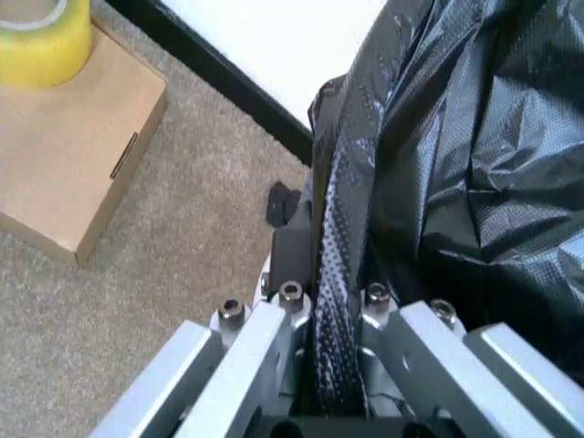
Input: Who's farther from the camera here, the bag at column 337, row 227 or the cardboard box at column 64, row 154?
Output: The cardboard box
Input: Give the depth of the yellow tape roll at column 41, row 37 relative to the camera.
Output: Roughly 0.268m
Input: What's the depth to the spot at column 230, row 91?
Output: Roughly 0.459m
